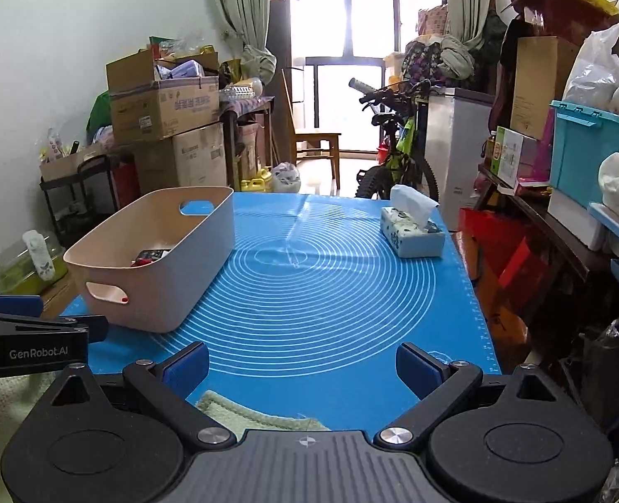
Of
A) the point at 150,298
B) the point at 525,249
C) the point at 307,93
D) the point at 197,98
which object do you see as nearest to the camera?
the point at 150,298

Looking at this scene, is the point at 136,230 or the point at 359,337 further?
the point at 136,230

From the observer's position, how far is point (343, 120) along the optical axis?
3.20 m

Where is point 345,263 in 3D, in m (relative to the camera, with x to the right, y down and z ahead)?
(0.063, 0.021, 0.535)

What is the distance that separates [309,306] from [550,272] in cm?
71.2

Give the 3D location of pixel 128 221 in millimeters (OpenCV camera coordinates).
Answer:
(-337, -61, 506)

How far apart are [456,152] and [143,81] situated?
1490 mm

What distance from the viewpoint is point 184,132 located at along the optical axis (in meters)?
1.13

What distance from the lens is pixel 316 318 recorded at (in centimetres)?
41.3

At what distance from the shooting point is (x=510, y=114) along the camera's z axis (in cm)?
108.4

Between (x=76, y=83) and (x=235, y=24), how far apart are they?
1146 millimetres

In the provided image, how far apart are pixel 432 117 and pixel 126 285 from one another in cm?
205.4

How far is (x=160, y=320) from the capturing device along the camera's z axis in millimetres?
362

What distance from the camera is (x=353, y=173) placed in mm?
2752

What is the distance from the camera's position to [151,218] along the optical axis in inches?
22.51

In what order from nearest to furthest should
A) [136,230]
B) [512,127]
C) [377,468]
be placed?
1. [377,468]
2. [136,230]
3. [512,127]

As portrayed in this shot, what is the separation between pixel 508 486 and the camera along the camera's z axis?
33mm

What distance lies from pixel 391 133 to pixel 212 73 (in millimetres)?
880

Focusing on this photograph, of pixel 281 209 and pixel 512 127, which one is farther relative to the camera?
pixel 512 127

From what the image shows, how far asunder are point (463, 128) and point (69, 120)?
6.581ft

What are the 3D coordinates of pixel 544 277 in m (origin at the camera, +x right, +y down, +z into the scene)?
(0.669, 0.060, 0.692)

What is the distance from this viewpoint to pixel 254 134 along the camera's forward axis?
1901 mm
